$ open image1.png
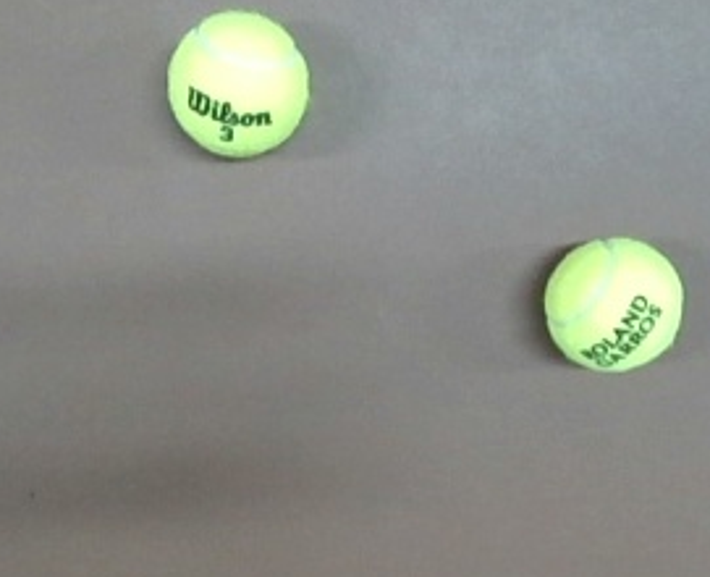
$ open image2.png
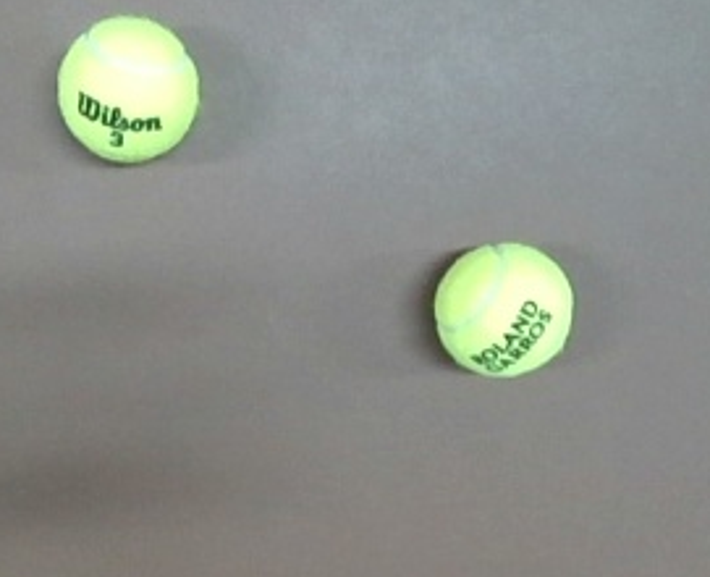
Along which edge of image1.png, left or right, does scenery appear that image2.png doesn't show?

left

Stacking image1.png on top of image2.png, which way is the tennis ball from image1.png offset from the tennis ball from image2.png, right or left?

right

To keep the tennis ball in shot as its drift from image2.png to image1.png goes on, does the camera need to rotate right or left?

right

